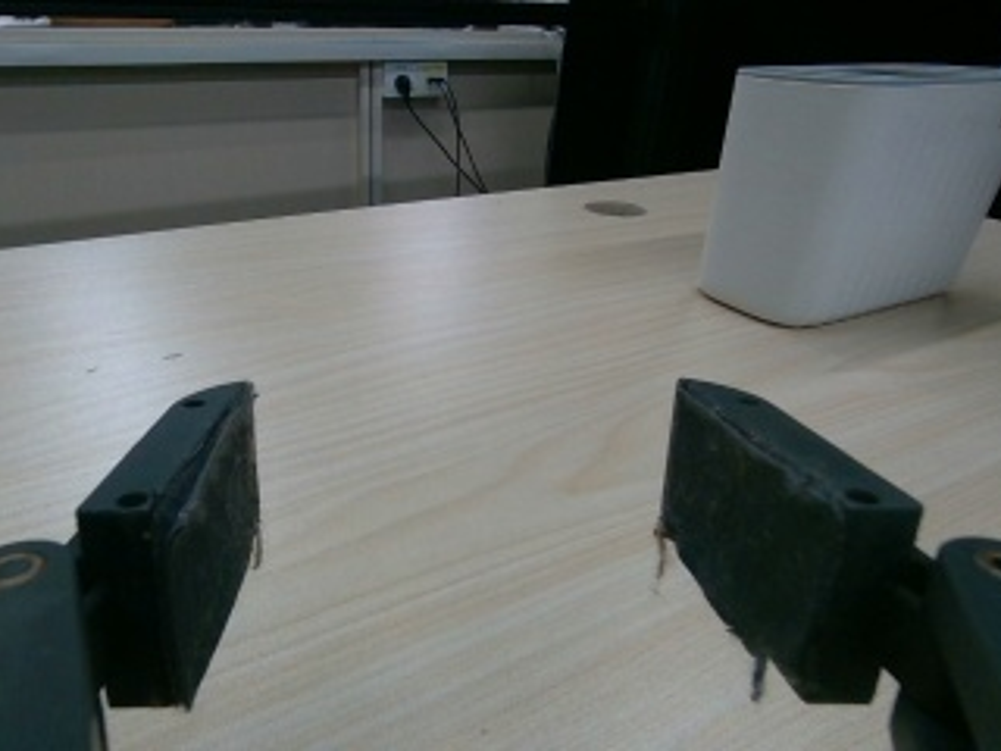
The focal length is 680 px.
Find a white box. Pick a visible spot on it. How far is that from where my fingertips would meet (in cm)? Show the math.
Where the fingertips would meet: pixel (467, 420), depth: about 11.4 cm
White box: pixel (868, 148), depth: about 28.7 cm
Forward = object depth - fingertip depth = 28.7 - 11.4 = 17.3 cm
Right of the fingertips: about 18.5 cm
Down from the fingertips: about -10.4 cm
Total distance = sqrt(forward^2 + right^2 + down^2) = sqrt(17.3^2 + 18.5^2 + (-10.4)^2) = 27.4 cm
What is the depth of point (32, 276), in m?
0.37
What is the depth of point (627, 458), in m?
0.23
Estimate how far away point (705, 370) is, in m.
0.29
